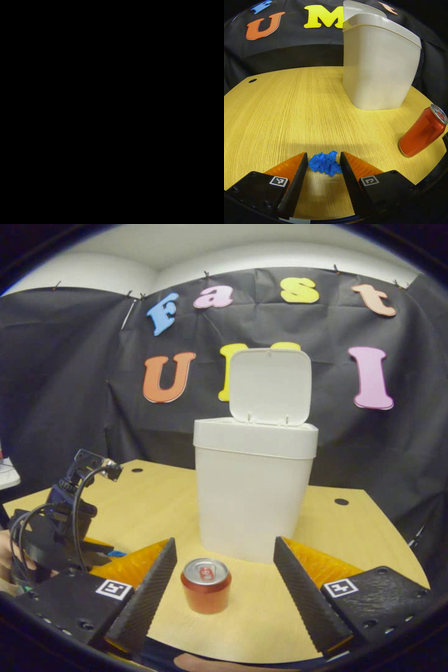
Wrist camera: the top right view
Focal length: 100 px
1. Judge whether the blue crumpled paper seen at (325, 163) lies more than 10 inches away from the camera. Yes or no?
no
2. the depth at the wooden table seen at (276, 118)? Tell me briefly.
Its depth is about 7.9 inches.
3. How far is the wooden table seen at (276, 118) to the spot at pixel (290, 112)? Tell me briefly.
Around 1.6 inches, point to point.
